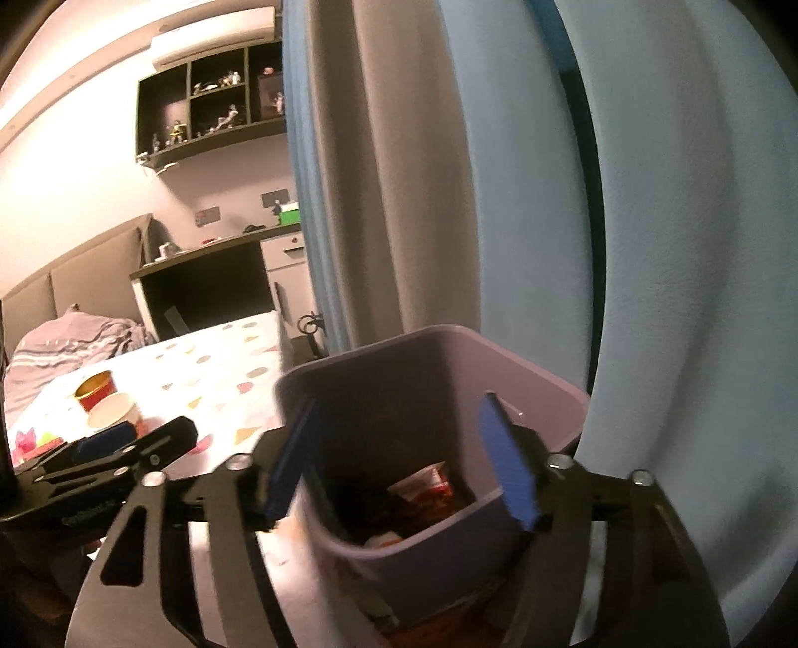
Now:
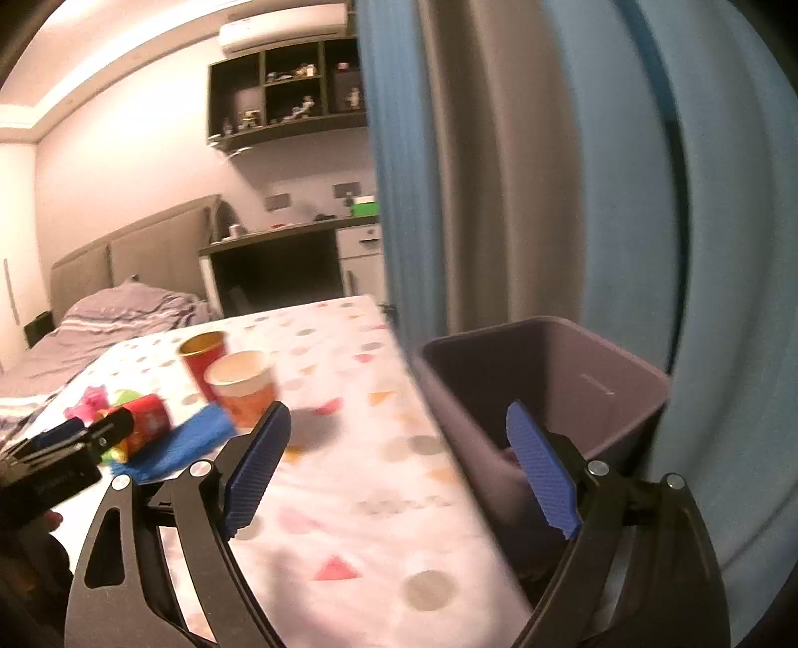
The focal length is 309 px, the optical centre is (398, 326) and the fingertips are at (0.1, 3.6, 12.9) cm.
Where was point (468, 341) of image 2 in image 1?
[353, 360]
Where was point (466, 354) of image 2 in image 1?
[352, 372]
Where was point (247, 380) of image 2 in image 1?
[107, 427]
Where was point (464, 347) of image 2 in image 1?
[348, 366]
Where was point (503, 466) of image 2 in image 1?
[324, 540]
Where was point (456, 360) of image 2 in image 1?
[340, 381]
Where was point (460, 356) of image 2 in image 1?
[345, 376]
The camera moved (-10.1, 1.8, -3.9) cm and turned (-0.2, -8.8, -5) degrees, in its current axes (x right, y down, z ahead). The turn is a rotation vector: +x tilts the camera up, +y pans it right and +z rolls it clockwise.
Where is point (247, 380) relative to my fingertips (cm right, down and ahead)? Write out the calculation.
In image 1: (107, 427)
Lens distortion: too large to triangulate
Depth by eye ≈ 24.7 cm
Right of the camera ≈ -13.4 cm
Down from the camera ≈ 4.8 cm
Offset = (right, down, depth) − fingertips = (-13.4, 4.8, 24.7) − (0.1, 3.6, 12.9) = (-13.5, 1.2, 11.8) cm
Is that point where the fingertips would close? no
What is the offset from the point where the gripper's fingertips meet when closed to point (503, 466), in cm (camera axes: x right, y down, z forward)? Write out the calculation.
In image 1: (324, 540)
Lens distortion: too large to triangulate
Depth by eye ≈ 18.2 cm
Right of the camera ≈ 7.0 cm
Down from the camera ≈ 9.3 cm
Offset = (right, down, depth) − fingertips = (7.0, 9.3, 18.2) − (0.1, 3.6, 12.9) = (6.9, 5.7, 5.3) cm
Is that point where the fingertips would close? no
